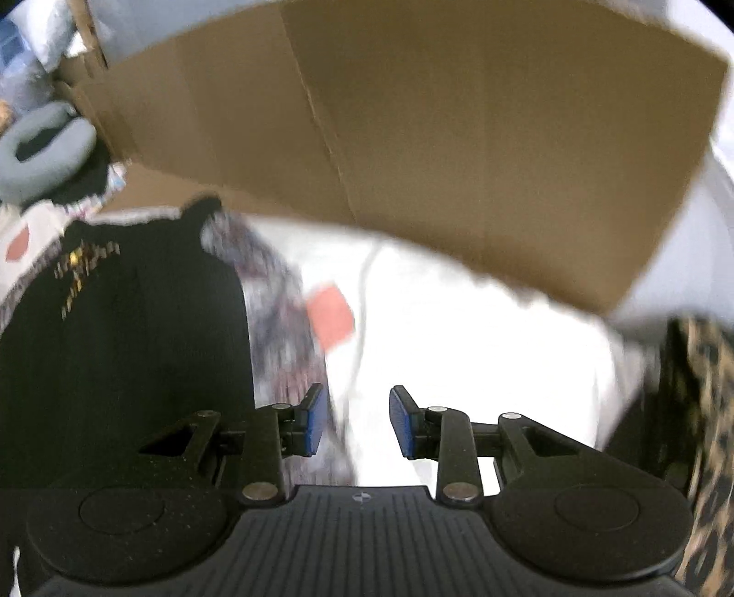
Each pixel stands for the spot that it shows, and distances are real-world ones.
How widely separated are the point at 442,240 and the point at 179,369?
0.704ft

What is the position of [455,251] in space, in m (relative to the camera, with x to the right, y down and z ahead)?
(0.071, -0.045, 0.253)

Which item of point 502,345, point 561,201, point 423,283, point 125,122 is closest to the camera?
point 561,201

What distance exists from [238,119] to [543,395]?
350 mm

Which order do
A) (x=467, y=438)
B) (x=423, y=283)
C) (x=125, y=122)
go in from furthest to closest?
(x=125, y=122)
(x=423, y=283)
(x=467, y=438)

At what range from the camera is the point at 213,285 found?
248mm

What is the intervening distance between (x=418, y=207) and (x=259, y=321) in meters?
0.139

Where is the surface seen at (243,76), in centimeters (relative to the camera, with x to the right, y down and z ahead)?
(-10.6, -20.7, 23.6)

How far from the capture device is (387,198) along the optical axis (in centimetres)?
25.2

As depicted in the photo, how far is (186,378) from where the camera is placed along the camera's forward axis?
0.207 m

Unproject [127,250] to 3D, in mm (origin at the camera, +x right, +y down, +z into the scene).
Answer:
(-241, -61, 285)

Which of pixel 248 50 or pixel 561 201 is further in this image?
pixel 248 50

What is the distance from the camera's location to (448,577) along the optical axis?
0.037m

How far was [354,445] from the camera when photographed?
17.8cm

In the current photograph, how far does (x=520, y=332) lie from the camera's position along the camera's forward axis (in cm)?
19.2

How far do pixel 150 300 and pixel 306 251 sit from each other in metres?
0.141

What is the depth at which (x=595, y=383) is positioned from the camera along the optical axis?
169 millimetres

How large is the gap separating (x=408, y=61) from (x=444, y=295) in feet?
0.478

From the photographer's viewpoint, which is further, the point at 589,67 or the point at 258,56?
the point at 258,56

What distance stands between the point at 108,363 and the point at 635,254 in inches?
15.23

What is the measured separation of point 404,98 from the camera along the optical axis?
167mm

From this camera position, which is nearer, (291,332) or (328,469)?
(328,469)

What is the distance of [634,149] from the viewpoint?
107 mm
